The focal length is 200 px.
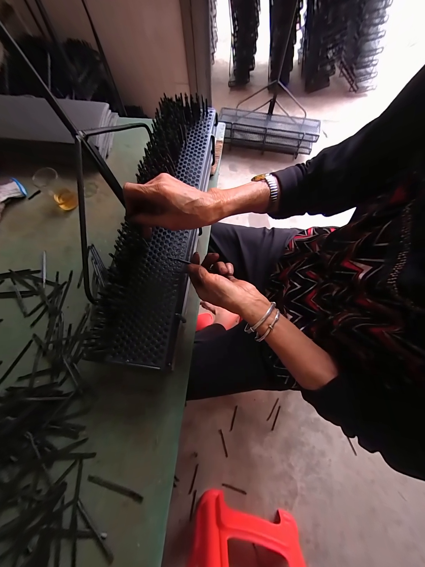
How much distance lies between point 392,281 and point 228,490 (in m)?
1.06

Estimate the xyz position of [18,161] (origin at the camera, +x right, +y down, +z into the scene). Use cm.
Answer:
(-56.3, -35.2, 57.0)

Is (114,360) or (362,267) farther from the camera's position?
(114,360)

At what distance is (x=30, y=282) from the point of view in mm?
467

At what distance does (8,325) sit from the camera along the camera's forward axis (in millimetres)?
437

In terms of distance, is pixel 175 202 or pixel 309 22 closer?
pixel 175 202

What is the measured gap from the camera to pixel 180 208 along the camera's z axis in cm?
26.2

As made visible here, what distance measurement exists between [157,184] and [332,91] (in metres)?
2.13

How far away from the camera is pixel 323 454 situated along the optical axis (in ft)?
2.67

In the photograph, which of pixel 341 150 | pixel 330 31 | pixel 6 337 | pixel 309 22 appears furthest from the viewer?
pixel 309 22

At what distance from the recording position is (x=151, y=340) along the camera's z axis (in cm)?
33.7

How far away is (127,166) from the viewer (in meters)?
0.58

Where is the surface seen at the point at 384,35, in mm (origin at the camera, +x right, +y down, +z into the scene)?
(1103, -1590, 1262)

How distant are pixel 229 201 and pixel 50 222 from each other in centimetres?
49.9

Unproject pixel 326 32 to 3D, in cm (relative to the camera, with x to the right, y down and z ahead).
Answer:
(74.7, -164.7, 129.2)

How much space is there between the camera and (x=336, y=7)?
3.895ft

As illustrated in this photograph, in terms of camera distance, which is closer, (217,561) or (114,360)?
(114,360)

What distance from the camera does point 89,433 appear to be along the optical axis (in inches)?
14.66

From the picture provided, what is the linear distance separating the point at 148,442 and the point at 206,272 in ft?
1.09

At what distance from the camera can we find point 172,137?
16.42 inches

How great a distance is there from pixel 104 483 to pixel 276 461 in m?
0.78

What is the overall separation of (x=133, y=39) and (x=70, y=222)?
1.32 meters

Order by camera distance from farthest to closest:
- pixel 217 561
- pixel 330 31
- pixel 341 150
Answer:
pixel 330 31 > pixel 217 561 > pixel 341 150
